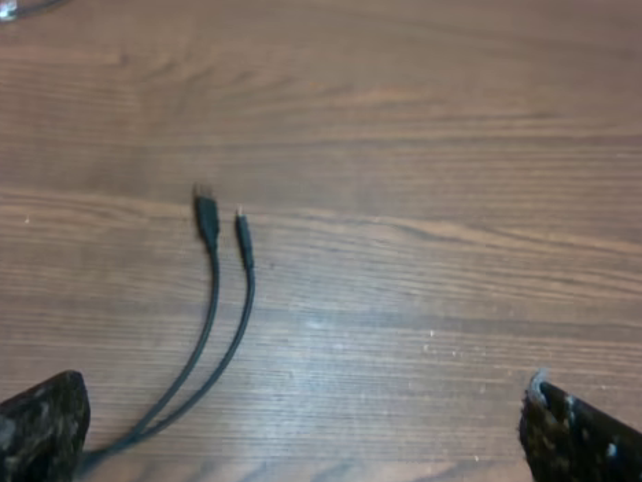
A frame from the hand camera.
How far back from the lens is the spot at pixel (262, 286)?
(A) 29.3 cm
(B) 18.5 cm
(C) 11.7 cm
A
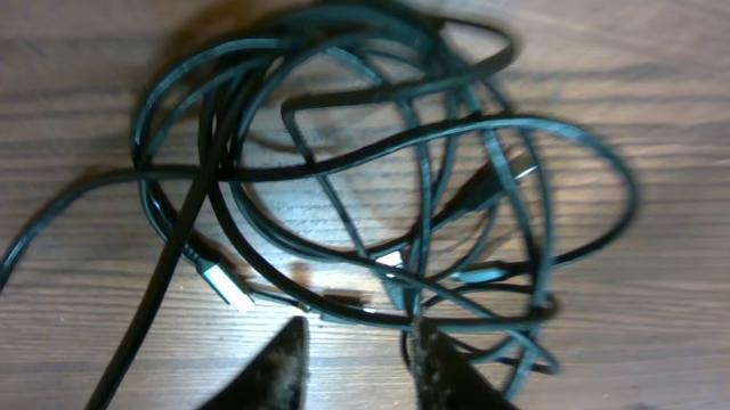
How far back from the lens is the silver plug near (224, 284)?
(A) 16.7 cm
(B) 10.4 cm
A
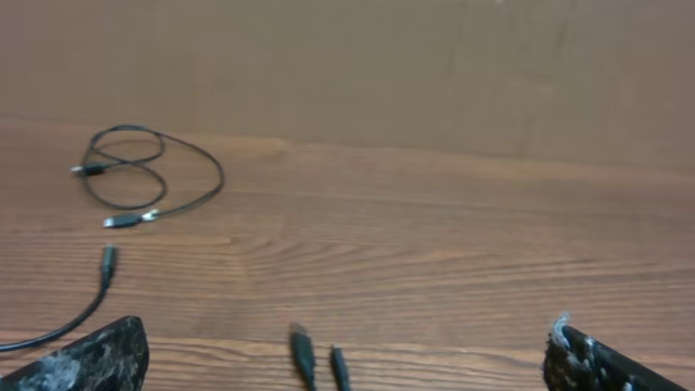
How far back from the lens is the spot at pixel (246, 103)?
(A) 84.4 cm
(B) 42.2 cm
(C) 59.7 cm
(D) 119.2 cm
C
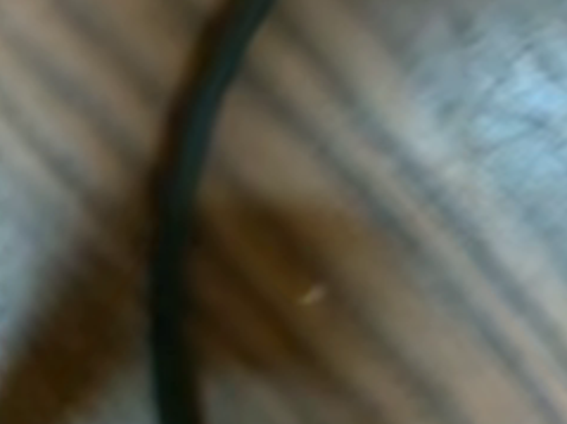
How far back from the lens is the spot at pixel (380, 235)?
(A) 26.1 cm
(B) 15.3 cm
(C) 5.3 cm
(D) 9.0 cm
D
